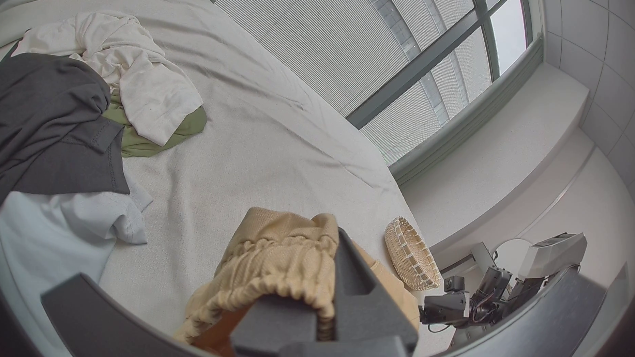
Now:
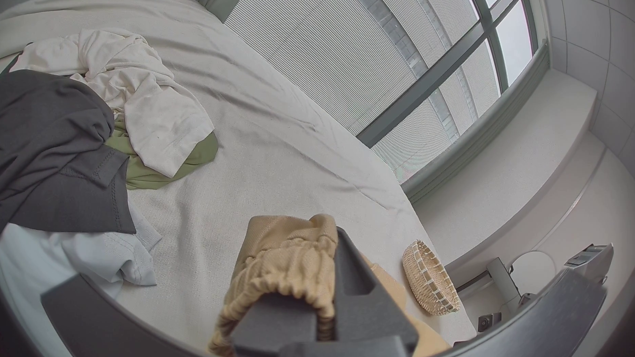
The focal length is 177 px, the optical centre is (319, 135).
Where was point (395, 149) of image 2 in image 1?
[383, 131]
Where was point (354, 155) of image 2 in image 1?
[342, 135]
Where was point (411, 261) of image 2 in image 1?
[392, 235]
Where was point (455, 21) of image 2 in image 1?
[450, 7]
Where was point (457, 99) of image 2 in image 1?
[449, 85]
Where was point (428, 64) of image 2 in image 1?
[421, 47]
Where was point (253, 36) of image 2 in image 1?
[243, 16]
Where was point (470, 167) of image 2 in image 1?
[458, 152]
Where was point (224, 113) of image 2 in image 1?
[213, 90]
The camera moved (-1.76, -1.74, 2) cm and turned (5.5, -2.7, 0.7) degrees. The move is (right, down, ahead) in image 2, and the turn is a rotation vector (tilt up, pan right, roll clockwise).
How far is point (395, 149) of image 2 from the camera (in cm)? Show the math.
Match in image 1: (383, 131)
Lens distortion: small
With the camera's turn undone = (383, 131) rotated by (-5.5, 2.7, -0.7) degrees = (393, 147)
Parallax in x = 393 - 395 = -2 px, too small to triangulate
Depth ≈ 149.4 cm
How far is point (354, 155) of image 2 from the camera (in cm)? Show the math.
Match in image 1: (342, 135)
Lens distortion: small
With the camera's turn undone = (342, 135) rotated by (-5.5, 2.7, -0.7) degrees = (351, 152)
Parallax in x = 351 - 354 = -3 px, too small to triangulate
Depth ≈ 90.6 cm
